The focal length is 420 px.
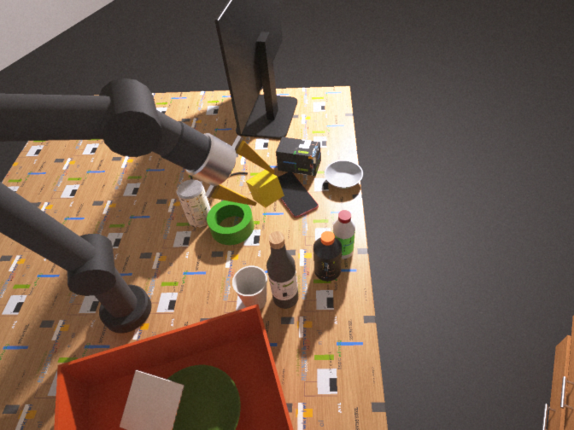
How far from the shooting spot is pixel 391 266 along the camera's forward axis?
1.993 m

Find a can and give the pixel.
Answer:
(194, 202)

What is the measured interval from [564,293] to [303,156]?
57.18 inches

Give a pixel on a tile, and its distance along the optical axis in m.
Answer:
[151, 403], 0.776 m

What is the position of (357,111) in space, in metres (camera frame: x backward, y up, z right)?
(-2.771, 0.686, 0.466)

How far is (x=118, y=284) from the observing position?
34.56 inches

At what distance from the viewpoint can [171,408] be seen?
766 mm

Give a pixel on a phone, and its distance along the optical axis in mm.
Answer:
[295, 195], 1169 mm

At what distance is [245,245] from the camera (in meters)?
1.084

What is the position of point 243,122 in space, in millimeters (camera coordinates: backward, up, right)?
(-1162, 254, -120)

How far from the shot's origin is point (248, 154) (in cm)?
77.6

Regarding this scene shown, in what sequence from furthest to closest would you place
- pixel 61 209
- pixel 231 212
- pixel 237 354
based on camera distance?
pixel 61 209 → pixel 231 212 → pixel 237 354

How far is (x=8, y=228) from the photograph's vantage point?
671 mm

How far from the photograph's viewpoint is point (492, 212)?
84.84 inches

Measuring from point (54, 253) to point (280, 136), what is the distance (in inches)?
30.39

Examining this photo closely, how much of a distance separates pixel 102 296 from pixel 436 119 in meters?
2.359

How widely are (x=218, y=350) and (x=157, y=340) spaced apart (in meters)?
0.142

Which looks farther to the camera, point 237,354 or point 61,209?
point 61,209

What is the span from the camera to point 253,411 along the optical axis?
0.822 metres

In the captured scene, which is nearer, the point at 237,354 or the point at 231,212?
the point at 237,354
